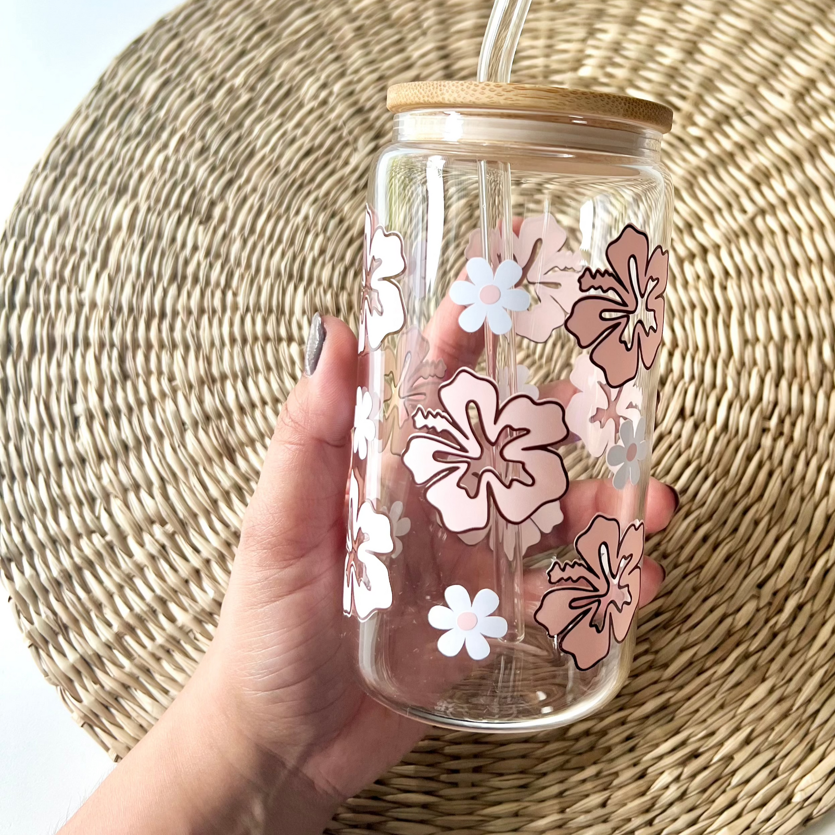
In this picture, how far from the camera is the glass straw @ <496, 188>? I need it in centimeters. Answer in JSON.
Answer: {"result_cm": 34.5}
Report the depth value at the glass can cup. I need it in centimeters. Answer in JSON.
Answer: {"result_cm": 34.4}
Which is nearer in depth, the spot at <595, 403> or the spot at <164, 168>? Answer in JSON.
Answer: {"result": "spot at <595, 403>"}
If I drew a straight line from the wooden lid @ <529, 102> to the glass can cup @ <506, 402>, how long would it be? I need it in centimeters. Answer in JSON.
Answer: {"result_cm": 7.0}
